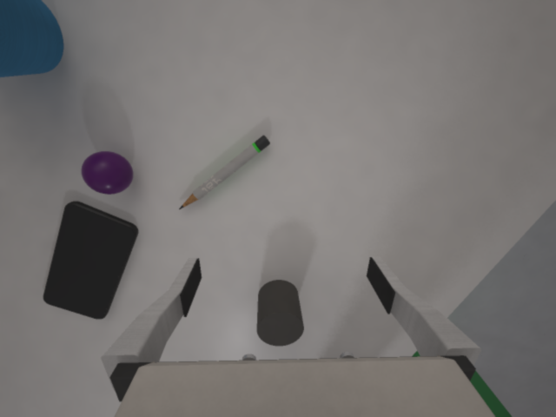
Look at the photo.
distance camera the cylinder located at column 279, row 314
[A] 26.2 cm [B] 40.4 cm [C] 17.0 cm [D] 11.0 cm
[A]
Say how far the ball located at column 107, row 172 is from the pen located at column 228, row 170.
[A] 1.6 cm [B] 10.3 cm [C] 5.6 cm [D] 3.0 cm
[B]
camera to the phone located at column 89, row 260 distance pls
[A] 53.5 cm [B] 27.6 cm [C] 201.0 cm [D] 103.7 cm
[B]
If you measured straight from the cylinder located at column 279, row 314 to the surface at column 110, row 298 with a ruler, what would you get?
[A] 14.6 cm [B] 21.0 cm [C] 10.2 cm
[B]
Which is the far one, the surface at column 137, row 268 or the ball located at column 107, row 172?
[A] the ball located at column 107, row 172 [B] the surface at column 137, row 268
[B]
